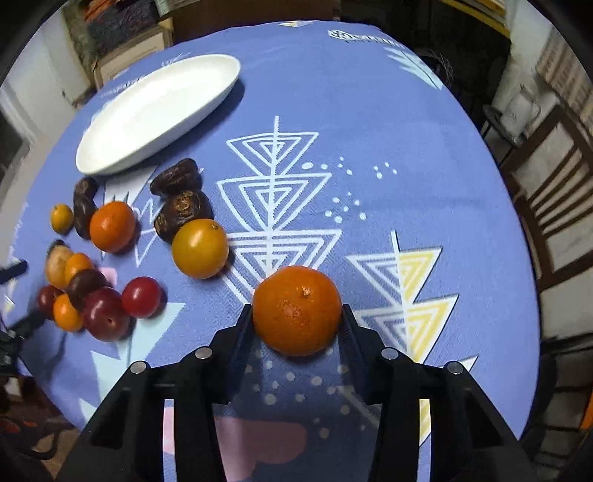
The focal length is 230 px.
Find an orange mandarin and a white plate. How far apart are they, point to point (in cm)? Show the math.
Orange mandarin: at (297, 310), depth ≈ 9.6 cm
White plate: at (111, 163), depth ≈ 15.2 cm
Offset across the image ≈ 21.0 cm
Depth offset = 15.2 - 9.6 = 5.6 cm
Straight-line distance = √(offset across the image² + depth offset²) = √(21.0² + 5.6²) = 21.7 cm
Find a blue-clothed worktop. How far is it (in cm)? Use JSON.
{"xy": [371, 111], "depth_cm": 20.0}
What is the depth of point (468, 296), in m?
0.13
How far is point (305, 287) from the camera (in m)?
0.10
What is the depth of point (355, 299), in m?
0.14
